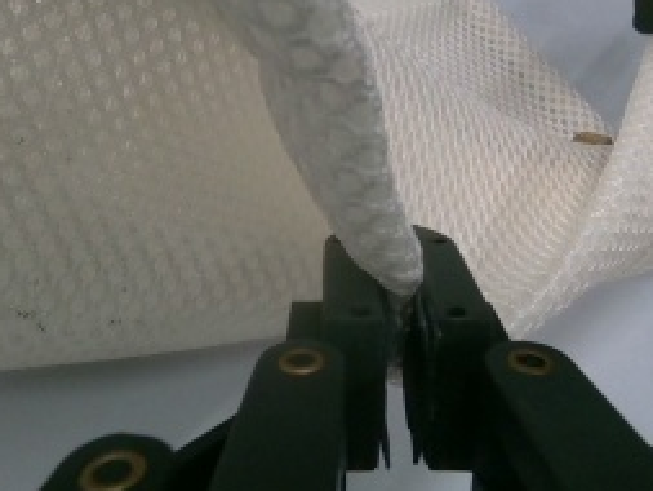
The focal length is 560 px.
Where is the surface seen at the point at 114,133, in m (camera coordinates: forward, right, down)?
(0.097, -0.037, -0.020)

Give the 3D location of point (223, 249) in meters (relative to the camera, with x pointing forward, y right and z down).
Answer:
(0.109, -0.020, 0.001)

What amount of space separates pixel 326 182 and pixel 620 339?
14.3cm

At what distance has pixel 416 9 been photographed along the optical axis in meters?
0.238

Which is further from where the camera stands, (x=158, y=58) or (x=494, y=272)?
(x=494, y=272)

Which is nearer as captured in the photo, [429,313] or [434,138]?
[429,313]

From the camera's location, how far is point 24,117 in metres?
0.091

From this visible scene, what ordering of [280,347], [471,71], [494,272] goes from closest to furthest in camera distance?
[280,347], [494,272], [471,71]

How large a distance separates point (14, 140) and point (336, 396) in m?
0.068

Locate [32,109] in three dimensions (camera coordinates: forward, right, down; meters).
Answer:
(0.092, -0.048, -0.022)

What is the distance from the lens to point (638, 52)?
28.1cm

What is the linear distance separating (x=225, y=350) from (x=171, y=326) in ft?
0.086

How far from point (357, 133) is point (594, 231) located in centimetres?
11.7

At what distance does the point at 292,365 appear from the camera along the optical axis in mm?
71

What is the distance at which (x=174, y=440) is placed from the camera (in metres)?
0.123

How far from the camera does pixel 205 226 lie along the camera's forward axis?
0.347ft

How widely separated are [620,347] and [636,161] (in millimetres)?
59

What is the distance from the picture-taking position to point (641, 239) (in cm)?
17.3

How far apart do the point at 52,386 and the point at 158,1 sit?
8.5 cm

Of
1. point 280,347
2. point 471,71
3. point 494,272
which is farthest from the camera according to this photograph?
point 471,71

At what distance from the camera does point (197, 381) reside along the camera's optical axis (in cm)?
13.4

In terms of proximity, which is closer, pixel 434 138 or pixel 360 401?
pixel 360 401

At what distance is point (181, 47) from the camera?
9.7cm
